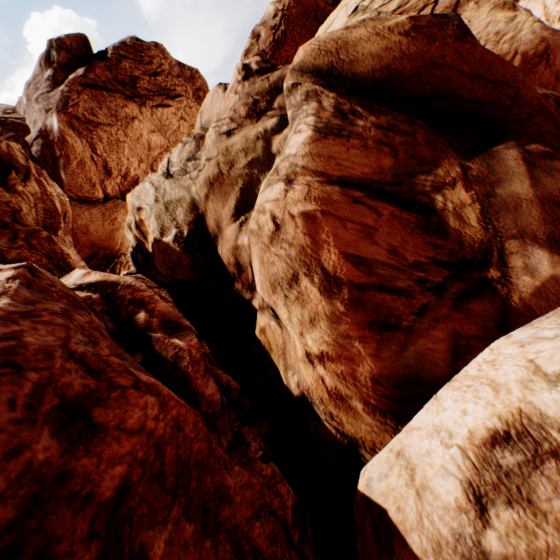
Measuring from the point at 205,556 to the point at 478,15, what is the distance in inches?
1601

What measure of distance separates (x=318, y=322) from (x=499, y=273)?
3683 millimetres

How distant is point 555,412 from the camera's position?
2.38m

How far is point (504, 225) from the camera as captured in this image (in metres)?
5.46

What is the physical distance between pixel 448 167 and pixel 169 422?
7.14 metres

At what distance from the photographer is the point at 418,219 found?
5.91m

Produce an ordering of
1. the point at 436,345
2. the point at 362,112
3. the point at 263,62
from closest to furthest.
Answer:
the point at 436,345, the point at 362,112, the point at 263,62

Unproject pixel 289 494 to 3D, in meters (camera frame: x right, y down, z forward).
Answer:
(0.15, 3.40, 4.43)

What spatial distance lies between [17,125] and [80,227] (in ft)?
38.1

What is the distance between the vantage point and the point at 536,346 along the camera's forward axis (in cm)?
292

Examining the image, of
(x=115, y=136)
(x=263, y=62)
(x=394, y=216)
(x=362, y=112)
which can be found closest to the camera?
(x=394, y=216)

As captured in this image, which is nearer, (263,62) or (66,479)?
(66,479)

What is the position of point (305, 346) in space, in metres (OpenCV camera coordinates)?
(0.46, 1.19, 4.98)

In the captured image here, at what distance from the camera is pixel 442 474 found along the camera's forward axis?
2715 mm

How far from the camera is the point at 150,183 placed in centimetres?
1026

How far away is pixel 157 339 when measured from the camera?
187 inches

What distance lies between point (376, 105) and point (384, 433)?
6.87 m

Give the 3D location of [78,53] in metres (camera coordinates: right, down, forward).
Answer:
(-18.59, -20.85, 25.81)

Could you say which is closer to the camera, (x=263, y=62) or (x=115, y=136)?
(x=263, y=62)

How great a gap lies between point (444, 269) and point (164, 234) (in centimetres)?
810

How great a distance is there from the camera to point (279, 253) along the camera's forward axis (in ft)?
16.8

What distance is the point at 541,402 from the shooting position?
246cm
